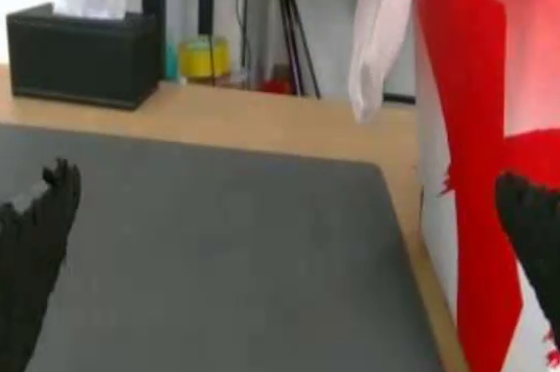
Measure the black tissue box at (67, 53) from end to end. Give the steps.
True size ≈ 23.0 cm
Edge pixels: (8, 47), (161, 64)
Apparent size = √((161 − 8)² + (64 − 47)²) = 154 px
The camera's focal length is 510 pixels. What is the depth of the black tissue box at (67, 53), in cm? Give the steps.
Depth = focal length × true size ÷ apparent size = 510 × 23.0 ÷ 154 = 76.2 cm
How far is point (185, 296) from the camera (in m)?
0.419
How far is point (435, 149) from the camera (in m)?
0.345
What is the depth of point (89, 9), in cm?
77.7
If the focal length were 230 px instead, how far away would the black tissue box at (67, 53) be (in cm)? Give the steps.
Depth = focal length × true size ÷ apparent size = 230 × 23.0 ÷ 154 = 34.4 cm
